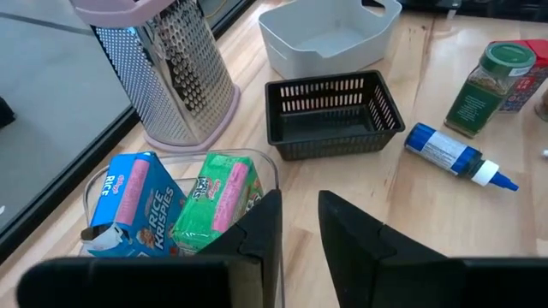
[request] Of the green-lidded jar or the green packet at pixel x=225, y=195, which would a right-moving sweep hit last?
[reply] The green-lidded jar.
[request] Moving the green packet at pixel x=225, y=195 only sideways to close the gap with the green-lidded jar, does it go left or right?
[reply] Right.
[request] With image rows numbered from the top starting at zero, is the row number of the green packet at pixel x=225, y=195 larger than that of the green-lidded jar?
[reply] Yes.
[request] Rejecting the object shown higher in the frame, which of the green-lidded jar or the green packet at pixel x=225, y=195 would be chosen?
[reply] The green packet.
